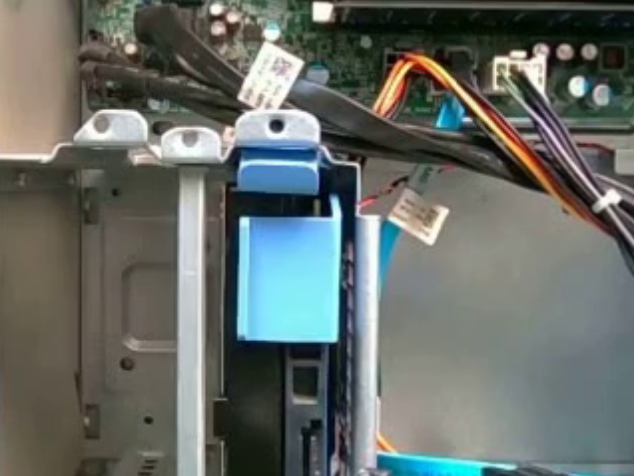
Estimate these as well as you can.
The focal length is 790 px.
Question: will need to grip the blue plastic latch seen at <288, 255>, how wide is it
Answer: 0.8 inches

Question: How far is the blue plastic latch seen at <288, 255> from where the picture was taken?
(A) 6.4 inches
(B) 13.1 inches
(C) 3.1 inches
(D) 26.9 inches
Answer: (A) 6.4 inches

